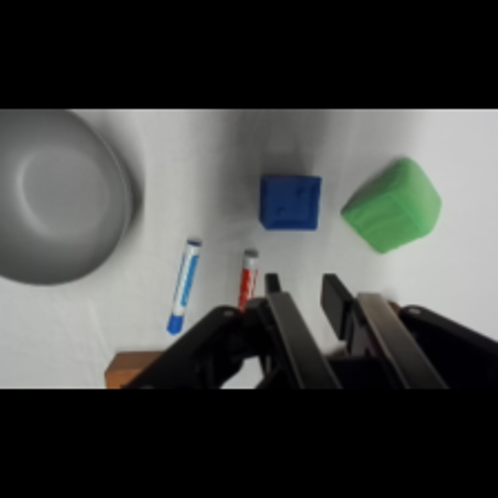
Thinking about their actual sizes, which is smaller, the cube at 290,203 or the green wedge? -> The cube
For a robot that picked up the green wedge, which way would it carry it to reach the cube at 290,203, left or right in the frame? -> Left
